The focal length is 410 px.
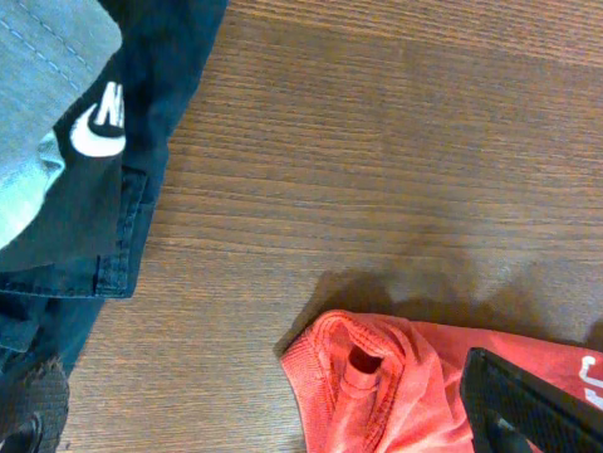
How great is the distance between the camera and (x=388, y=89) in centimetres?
19.4

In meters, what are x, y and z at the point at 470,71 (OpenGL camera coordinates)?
(0.081, 0.075, -0.204)

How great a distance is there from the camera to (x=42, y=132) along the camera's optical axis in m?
0.094

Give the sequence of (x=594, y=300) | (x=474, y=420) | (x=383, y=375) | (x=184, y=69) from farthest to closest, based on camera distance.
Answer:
(x=594, y=300) → (x=383, y=375) → (x=184, y=69) → (x=474, y=420)

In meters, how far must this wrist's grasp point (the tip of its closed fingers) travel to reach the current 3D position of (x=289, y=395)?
0.133

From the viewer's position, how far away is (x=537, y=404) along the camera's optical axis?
0.074 meters

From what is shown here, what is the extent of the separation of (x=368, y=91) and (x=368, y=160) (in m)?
0.032

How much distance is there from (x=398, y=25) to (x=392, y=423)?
0.607 ft

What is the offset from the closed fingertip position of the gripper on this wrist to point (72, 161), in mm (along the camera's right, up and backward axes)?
(-62, 54, -27)

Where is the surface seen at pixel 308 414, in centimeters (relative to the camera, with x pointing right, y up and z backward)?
(0.3, -9.9, -21.6)

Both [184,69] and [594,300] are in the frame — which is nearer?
[184,69]

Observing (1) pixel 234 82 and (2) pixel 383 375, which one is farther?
(2) pixel 383 375

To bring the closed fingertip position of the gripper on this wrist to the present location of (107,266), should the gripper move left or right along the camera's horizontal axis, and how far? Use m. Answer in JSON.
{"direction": "left", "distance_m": 0.064}

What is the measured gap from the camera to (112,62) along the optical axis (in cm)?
12.6

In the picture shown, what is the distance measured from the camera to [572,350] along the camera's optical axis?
0.826ft

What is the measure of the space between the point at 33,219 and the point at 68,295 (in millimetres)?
37

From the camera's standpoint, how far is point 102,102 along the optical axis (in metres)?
0.124

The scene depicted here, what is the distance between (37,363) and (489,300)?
0.224 metres

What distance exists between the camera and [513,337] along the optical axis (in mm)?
237

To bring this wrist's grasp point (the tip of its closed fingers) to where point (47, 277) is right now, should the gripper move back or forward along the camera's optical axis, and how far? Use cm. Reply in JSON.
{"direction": "forward", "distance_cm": 4.5}

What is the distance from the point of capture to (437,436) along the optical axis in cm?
20.8

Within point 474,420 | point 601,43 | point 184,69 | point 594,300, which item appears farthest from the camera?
point 594,300

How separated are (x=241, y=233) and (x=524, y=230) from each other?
6.14 inches

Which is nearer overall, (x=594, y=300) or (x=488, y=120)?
(x=488, y=120)

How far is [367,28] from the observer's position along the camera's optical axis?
0.609ft

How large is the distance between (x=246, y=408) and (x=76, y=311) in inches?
3.94

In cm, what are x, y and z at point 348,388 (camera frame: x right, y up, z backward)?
(2.2, -7.8, -19.9)
